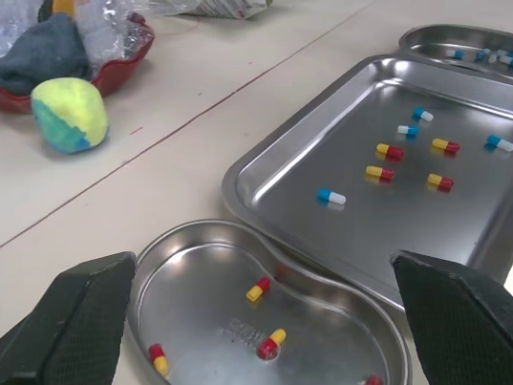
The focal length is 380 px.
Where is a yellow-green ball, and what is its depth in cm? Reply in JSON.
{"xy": [69, 109], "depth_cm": 32.4}
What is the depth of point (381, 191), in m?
0.31
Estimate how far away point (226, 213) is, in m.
0.30
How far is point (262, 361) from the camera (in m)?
0.22
